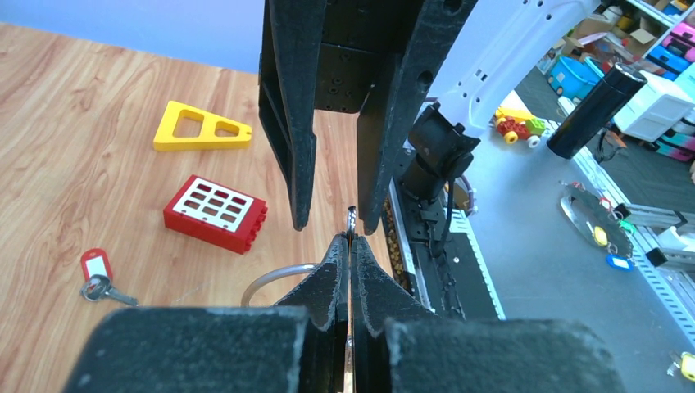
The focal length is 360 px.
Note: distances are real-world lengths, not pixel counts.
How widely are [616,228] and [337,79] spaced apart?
72.2 cm

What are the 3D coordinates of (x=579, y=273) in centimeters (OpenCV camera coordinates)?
(36.8, 12.1, 57.2)

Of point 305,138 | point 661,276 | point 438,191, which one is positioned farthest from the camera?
point 661,276

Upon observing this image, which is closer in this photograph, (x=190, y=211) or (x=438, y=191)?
(x=190, y=211)

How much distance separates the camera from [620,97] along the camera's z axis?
0.711 meters

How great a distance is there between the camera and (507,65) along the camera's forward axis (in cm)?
40.6

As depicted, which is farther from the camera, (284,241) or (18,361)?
(284,241)

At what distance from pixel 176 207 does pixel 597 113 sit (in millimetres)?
821

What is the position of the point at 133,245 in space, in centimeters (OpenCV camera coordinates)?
(-24.1, 5.0, 38.4)

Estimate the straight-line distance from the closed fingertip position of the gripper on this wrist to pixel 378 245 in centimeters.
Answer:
34.4

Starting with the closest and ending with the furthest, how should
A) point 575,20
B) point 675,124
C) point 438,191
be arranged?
1. point 575,20
2. point 438,191
3. point 675,124

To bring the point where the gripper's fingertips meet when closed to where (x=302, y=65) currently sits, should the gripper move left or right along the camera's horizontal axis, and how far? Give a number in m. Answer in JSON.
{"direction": "left", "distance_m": 0.020}

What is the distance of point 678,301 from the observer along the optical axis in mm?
601

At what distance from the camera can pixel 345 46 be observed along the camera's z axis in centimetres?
17.3

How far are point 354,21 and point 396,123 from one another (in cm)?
4.9

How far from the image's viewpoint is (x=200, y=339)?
32 mm

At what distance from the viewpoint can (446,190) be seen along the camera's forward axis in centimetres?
61.5

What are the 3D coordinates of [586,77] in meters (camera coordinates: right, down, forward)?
(2.309, -1.217, 3.481)

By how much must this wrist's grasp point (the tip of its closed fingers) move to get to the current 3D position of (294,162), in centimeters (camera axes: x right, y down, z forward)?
(-2.6, -3.4, 1.3)

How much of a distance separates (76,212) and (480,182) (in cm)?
60.7

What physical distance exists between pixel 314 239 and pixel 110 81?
40.6 cm

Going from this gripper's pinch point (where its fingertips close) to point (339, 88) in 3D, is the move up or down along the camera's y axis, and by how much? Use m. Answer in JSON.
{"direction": "up", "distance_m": 0.080}

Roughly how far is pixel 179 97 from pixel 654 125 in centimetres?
405.5

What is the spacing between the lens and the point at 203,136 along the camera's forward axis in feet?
1.642

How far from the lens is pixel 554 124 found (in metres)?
0.929

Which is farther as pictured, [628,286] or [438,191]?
[628,286]

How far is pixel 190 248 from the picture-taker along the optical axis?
40.1 centimetres
